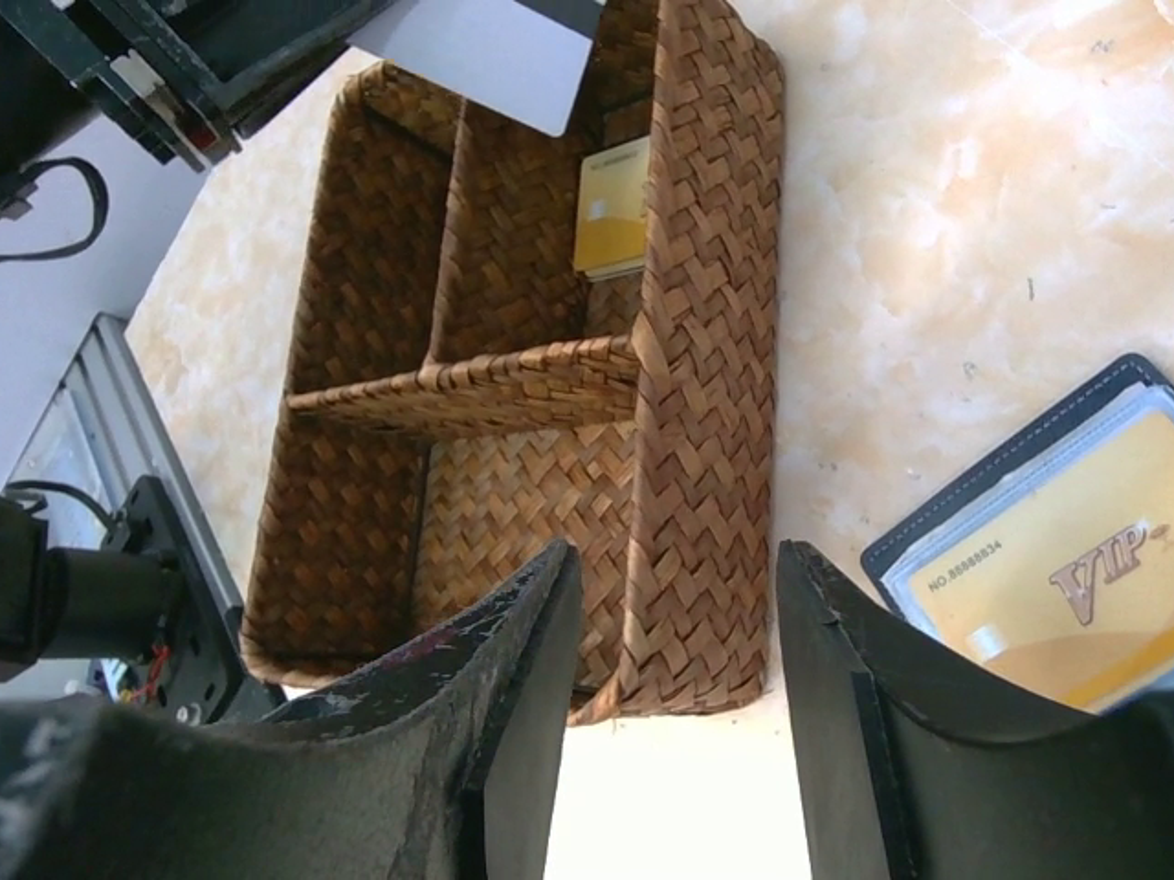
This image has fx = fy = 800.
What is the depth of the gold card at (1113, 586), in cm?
20.2
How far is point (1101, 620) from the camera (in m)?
0.21
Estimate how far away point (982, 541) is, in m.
0.23
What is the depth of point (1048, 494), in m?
0.22
